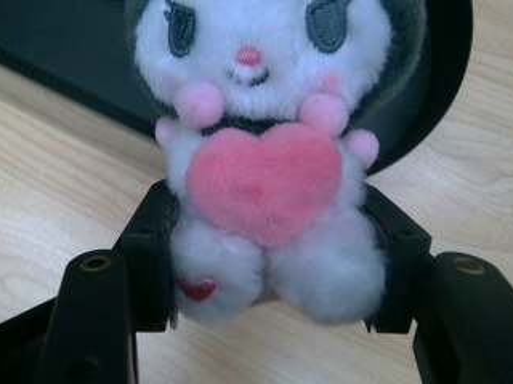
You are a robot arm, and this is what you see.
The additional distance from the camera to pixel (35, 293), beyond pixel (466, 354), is 110 mm.
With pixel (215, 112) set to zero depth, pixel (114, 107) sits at 104 mm.
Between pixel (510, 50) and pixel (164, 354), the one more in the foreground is pixel (164, 354).
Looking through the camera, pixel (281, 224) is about 62 mm away.
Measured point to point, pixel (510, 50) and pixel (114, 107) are 208 mm apart.
